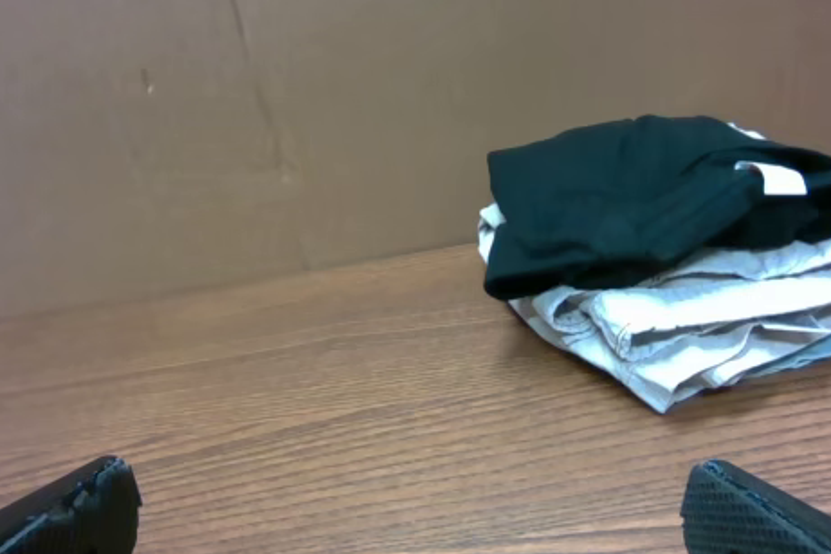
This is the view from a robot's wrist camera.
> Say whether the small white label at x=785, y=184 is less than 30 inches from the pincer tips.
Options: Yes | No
Yes
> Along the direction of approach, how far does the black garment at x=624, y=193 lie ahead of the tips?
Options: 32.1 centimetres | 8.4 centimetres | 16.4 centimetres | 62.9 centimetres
32.1 centimetres
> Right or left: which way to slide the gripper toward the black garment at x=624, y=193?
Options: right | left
right
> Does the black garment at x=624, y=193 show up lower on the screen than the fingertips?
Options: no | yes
no
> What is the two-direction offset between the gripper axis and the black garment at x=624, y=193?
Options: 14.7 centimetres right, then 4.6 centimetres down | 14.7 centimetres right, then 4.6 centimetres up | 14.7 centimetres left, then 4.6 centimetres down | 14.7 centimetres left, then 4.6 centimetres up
14.7 centimetres right, then 4.6 centimetres down
